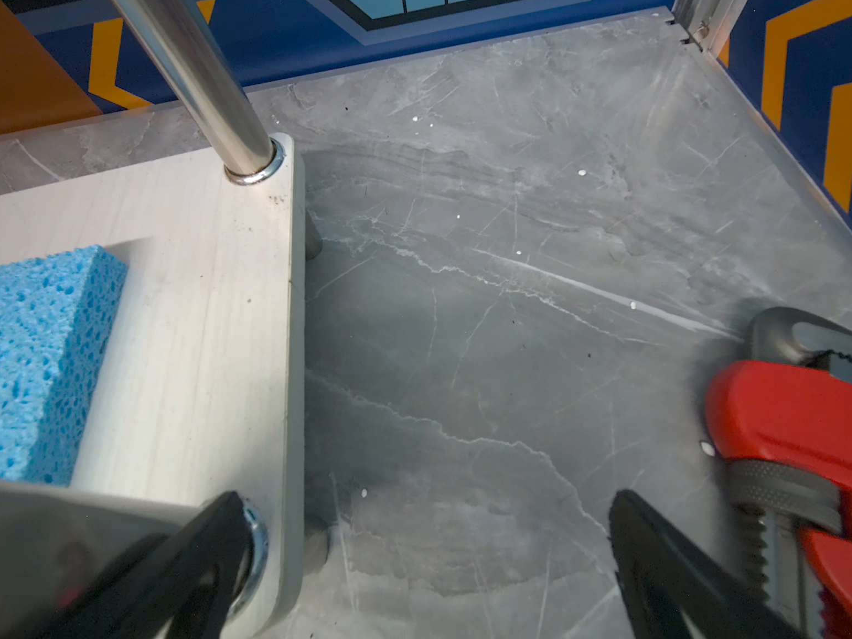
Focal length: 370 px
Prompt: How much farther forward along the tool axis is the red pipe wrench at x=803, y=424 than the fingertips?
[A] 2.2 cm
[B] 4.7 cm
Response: [B]

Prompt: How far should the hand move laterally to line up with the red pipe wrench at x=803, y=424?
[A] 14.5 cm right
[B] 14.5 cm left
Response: [A]

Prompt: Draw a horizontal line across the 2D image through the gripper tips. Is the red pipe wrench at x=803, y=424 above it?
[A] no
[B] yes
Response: [B]

